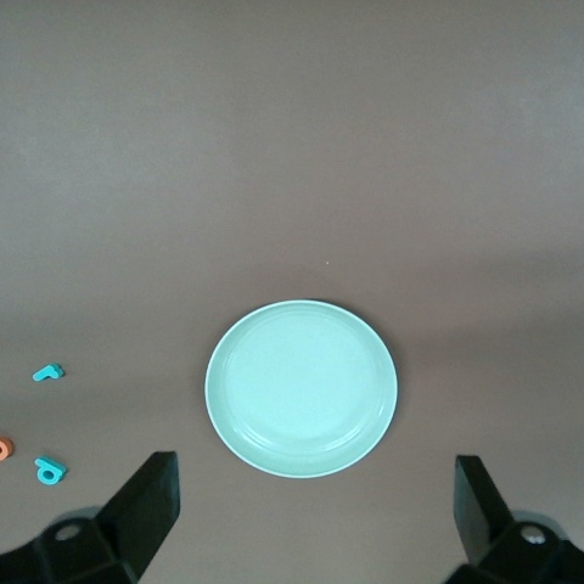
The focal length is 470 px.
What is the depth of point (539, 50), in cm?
44.8
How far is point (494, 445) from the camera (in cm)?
53.4
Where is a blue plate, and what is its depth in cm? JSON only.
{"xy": [302, 383], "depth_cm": 50.6}
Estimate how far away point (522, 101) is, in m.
0.457
